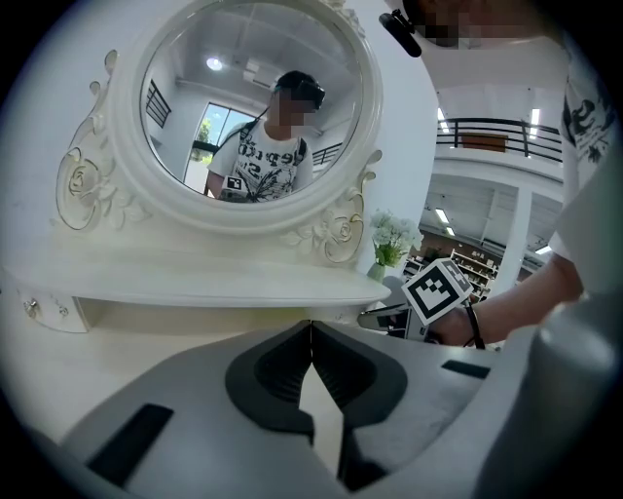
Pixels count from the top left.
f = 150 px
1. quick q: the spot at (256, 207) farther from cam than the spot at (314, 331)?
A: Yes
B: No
A
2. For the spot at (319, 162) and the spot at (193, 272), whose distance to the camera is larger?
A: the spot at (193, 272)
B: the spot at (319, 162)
B
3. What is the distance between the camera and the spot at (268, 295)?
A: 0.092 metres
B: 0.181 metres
B
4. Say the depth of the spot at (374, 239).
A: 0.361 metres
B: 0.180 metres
A
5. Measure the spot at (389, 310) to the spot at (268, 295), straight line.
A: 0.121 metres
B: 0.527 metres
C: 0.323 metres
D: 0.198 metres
D
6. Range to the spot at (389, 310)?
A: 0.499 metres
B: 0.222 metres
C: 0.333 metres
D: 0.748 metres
B
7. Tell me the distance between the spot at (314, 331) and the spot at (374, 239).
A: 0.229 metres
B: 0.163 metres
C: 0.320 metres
C
